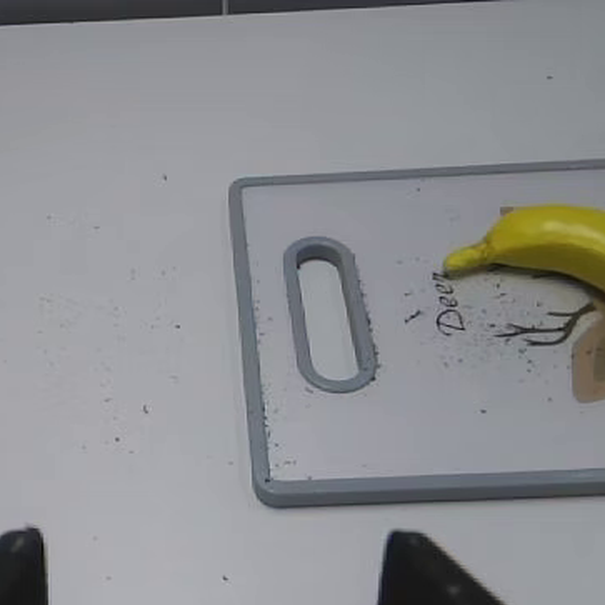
Prompt: Which horizontal direction must the board seen at [499, 382] itself travel to be centred in the picture?
Options: right | left
Response: left

Prompt: Will the fingertips go beyond the board seen at [499, 382] if the gripper is pushed forward 51 cm?
Options: Yes | No
Response: Yes

